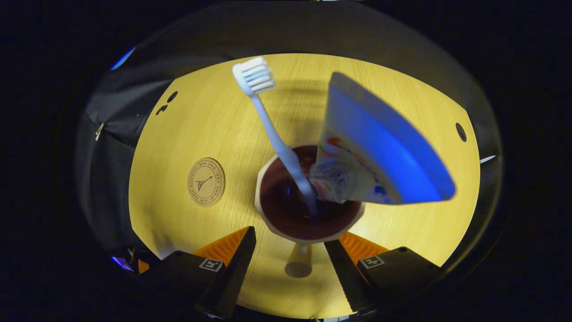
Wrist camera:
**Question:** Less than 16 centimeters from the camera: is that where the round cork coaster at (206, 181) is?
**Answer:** no

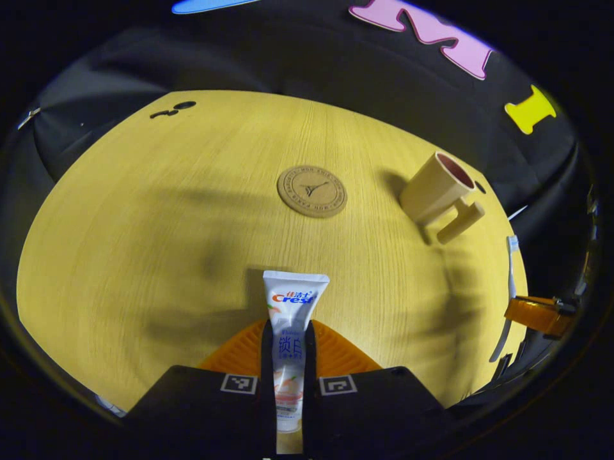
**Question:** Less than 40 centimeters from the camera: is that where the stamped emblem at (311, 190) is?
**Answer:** yes

